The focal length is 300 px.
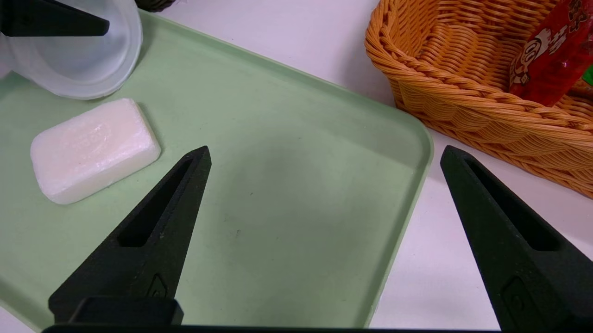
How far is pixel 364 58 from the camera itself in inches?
11.90

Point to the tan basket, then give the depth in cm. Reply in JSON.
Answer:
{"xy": [463, 92], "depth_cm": 17.8}

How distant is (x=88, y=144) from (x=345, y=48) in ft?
0.813

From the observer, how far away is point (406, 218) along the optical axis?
0.223 metres

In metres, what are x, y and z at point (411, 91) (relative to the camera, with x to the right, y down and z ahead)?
(0.080, -0.055, 0.215)

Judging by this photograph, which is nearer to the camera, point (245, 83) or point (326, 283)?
point (326, 283)

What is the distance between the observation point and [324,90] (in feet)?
0.918

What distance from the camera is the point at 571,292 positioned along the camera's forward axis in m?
0.062

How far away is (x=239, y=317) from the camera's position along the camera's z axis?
0.202 metres

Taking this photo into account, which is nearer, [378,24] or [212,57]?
[378,24]

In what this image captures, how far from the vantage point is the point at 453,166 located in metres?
0.109

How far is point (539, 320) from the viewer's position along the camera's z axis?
66 mm

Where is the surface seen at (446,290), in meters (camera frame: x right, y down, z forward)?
(0.105, 0.087, 0.213)

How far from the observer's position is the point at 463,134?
9.78 inches

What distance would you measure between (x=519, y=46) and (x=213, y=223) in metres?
0.331

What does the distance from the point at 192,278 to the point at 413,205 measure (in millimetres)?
171

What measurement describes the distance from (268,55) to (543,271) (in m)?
0.290
